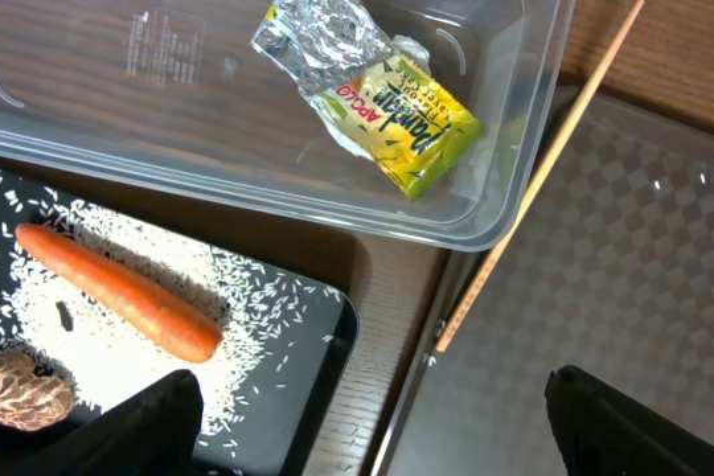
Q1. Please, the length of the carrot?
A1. approximately 14 centimetres

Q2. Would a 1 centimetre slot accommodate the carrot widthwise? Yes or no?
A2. no

